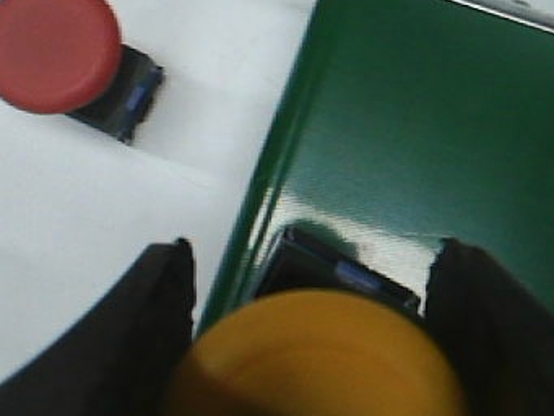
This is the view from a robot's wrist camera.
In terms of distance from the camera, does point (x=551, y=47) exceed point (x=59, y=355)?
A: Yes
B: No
A
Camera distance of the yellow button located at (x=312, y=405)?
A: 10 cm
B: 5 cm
A
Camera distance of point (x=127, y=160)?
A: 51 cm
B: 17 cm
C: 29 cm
C
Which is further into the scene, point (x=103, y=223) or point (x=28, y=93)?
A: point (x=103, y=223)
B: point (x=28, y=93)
A
